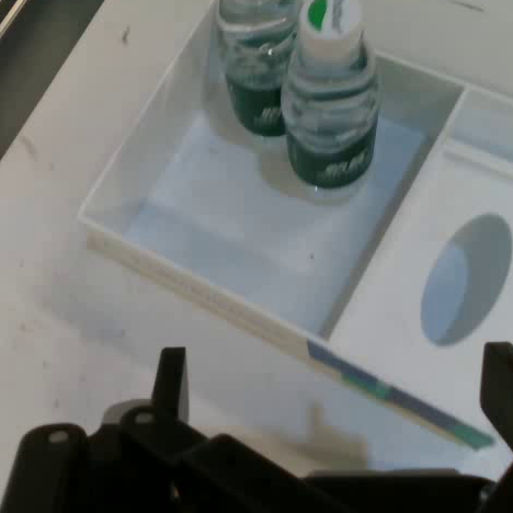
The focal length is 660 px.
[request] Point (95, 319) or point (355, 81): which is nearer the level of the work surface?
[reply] point (95, 319)
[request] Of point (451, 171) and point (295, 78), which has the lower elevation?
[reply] point (451, 171)
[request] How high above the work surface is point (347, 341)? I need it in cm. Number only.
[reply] 7.2
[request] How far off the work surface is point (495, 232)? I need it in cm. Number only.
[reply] 5.7
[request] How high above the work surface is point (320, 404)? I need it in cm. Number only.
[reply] 0.0
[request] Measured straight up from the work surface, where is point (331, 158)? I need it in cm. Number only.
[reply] 8.3
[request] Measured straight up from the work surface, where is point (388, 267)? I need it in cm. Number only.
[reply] 7.2
